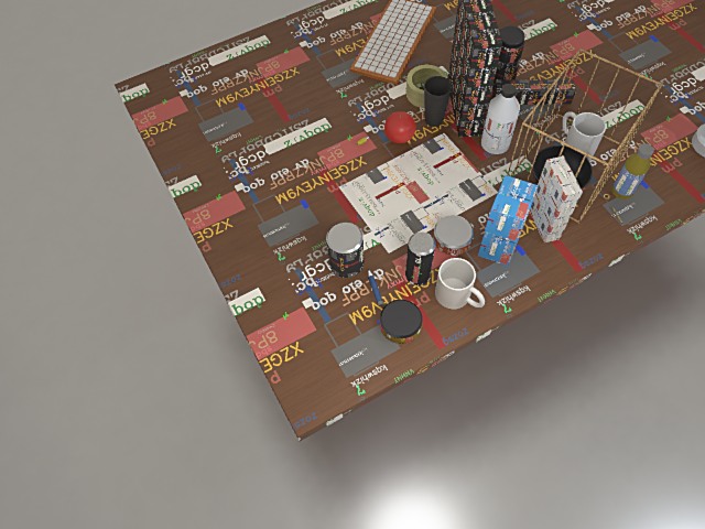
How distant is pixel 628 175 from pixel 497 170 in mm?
281

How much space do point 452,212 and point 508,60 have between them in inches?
16.08

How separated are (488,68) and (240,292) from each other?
70.4cm

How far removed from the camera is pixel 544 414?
1897 millimetres

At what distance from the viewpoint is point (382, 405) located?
1.927 meters

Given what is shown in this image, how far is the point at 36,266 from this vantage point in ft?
7.240

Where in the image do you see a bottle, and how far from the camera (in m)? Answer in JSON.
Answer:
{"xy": [500, 120], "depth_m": 1.394}

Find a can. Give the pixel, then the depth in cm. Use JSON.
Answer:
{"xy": [420, 258], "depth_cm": 122.3}

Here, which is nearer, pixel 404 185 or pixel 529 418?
pixel 404 185

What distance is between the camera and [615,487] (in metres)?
1.790

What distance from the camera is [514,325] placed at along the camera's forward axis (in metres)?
2.043

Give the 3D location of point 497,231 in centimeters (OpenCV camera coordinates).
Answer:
(28.8, -6.5, 125.6)

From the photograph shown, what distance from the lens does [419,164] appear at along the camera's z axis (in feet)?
4.865

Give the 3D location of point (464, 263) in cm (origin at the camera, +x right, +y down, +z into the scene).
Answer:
(22.4, -0.1, 126.5)

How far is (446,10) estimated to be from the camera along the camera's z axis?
5.718 feet

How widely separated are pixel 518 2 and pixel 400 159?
64.2 centimetres

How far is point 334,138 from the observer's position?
153.0cm

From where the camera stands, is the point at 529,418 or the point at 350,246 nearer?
the point at 350,246

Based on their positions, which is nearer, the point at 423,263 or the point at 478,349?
the point at 423,263
